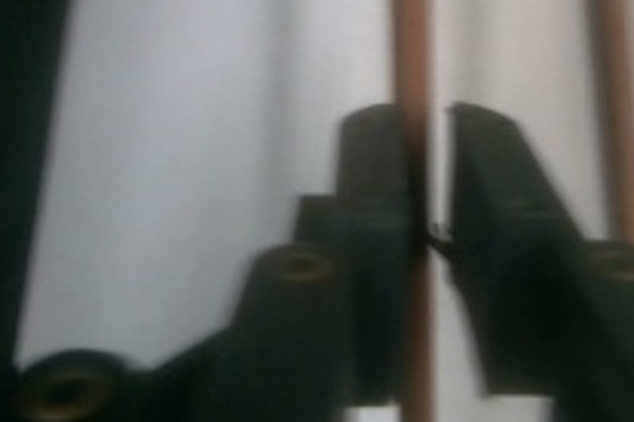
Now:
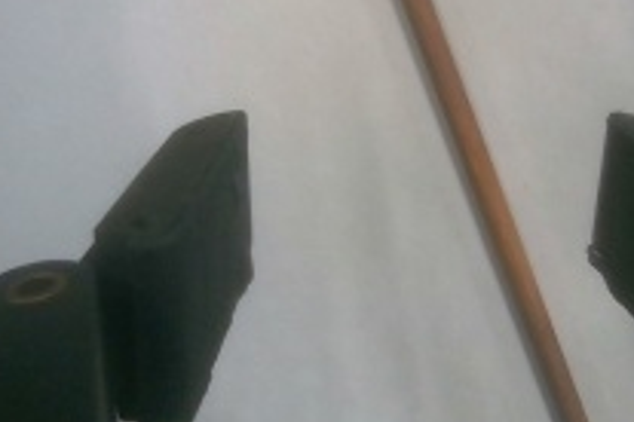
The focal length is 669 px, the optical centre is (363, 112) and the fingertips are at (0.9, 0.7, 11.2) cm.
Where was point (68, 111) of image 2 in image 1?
[233, 125]
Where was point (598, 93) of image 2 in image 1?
out of view
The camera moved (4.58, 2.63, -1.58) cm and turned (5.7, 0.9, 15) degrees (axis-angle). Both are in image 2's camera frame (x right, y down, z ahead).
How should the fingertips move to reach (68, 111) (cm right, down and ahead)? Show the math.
Same point in image 1: (233, 125)
Lens distortion: small
Without the rotation = (233, 125) rotated by (-5.7, -0.9, -15) degrees = (238, 226)
Parallax in x = 238 - 68 = 170 px
Pixels from centre = 238 - 363 = -125 px
Depth = (focal length × move right - pixels from centre × move ahead) / parallax = (669 × 4.58 - (-125) × (-1.58)) / 170 = (3064.02 - 197.5) / 170 = 2866.52 / 170 = 16.9 cm
Right of the camera = (x - centre x) × depth / focal length = (68 - 363) × 16.9 / 669 = -7.5 cm
Down from the camera = (y - centre y) × depth / focal length = (111 - 112) × 16.9 / 669 = 0.0 cm
From the fingertips = (right, down, depth) - fingertips = (-7.5, 0.0, 16.9) - (0.9, 0.7, 11.2) = (-8.4, -0.7, 5.7) cm
Would closing now pinch that exact spot? no
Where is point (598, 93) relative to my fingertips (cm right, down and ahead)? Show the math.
Same point in image 1: out of view, so can't triangulate
Depth by eye ≈ 18.9 cm
Right of the camera = (x - centre x) × depth / focal length = (598 - 363) × 18.9 / 669 = 6.6 cm
Down from the camera = (y - centre y) × depth / focal length = (93 - 112) × 18.9 / 669 = -0.5 cm
From the fingertips = (right, down, depth) - fingertips = (6.6, -0.5, 18.9) - (0.9, 0.7, 11.2) = (5.7, -1.2, 7.7) cm
Would closing now pinch that exact spot? no
